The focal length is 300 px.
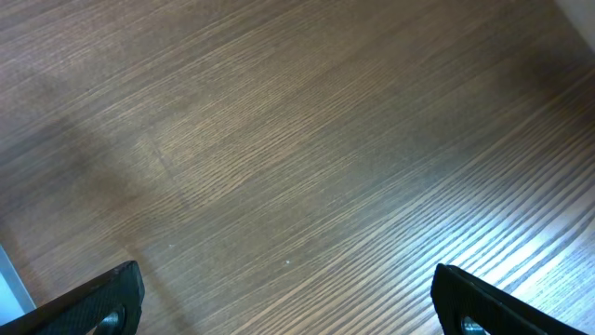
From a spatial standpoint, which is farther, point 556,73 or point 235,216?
point 556,73

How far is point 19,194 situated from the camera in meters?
0.299

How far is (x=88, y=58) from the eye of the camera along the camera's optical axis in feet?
1.045

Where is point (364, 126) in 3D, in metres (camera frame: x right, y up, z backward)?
(0.077, 0.044, -0.331)

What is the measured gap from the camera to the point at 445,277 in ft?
0.292

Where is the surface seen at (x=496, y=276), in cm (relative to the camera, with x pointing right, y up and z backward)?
(21.7, -11.9, -32.0)

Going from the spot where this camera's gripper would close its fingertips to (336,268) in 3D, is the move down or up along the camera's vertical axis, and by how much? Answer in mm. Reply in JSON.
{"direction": "down", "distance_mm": 70}

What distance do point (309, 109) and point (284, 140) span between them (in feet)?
0.143

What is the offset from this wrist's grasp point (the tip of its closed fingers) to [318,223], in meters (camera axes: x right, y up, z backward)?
(0.025, -0.025, -0.220)

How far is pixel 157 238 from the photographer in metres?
0.303

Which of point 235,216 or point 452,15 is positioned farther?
point 452,15

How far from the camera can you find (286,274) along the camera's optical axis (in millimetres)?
307

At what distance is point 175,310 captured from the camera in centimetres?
29.6

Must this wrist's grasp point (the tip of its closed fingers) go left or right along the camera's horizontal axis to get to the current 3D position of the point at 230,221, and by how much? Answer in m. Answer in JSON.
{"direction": "left", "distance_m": 0.066}

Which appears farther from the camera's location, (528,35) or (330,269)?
(528,35)

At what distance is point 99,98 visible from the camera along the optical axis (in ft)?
1.032

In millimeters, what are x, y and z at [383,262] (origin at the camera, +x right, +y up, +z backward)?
(93, -101, -314)

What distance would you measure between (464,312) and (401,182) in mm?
256

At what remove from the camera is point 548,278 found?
1.063ft

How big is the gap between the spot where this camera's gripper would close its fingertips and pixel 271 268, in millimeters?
224

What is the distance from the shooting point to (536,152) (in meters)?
0.341

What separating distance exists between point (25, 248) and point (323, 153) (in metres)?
0.312

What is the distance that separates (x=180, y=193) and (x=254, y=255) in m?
0.099

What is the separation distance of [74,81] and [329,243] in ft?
1.040

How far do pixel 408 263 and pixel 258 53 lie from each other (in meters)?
0.277
